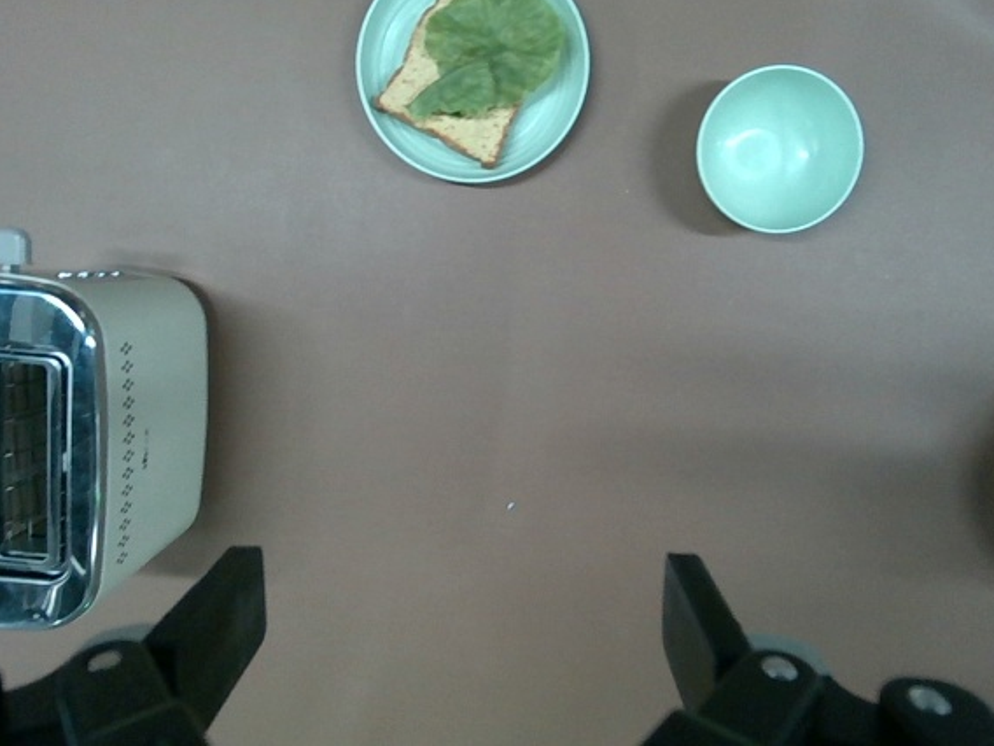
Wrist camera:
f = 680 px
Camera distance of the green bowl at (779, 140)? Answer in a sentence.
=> Looking through the camera, the green bowl at (779, 140) is about 23.2 inches away.
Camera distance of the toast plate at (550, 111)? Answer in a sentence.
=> Looking through the camera, the toast plate at (550, 111) is about 23.3 inches away.
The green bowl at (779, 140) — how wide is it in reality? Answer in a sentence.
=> In reality, the green bowl at (779, 140) is 5.3 inches wide.
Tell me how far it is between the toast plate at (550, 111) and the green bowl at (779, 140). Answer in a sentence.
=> The green bowl at (779, 140) lies at a distance from the toast plate at (550, 111) of about 7.9 inches.
